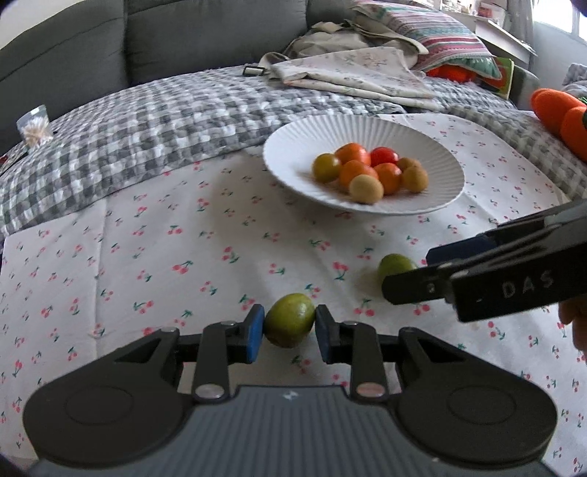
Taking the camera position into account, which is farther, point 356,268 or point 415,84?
point 415,84

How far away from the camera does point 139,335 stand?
6.75 inches

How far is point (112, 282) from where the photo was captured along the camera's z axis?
0.203 meters

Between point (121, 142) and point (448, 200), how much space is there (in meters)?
0.379

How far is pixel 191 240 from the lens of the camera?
0.235 m

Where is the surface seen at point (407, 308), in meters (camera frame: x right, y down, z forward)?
(0.086, 0.045, 0.182)

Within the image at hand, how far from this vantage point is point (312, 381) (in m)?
0.149

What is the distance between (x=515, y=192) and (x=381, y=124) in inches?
8.43

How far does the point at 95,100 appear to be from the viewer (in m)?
0.535

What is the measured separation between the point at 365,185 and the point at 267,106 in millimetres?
229

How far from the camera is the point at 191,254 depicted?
0.224 meters

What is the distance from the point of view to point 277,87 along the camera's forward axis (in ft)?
1.295

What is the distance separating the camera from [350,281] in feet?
0.658

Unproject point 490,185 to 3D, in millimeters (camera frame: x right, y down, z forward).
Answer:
(270, -82, 289)

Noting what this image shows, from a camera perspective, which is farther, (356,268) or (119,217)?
(119,217)

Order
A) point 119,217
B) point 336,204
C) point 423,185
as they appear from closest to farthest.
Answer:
point 336,204, point 423,185, point 119,217

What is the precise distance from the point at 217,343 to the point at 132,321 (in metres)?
0.135

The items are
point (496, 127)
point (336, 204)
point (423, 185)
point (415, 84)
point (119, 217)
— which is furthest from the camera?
point (415, 84)

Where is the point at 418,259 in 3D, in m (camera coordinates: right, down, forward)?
(0.108, 0.011, 0.213)

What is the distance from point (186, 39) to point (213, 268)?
757mm

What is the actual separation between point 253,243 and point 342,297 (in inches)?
3.40

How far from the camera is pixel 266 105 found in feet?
1.171

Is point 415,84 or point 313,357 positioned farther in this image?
point 415,84
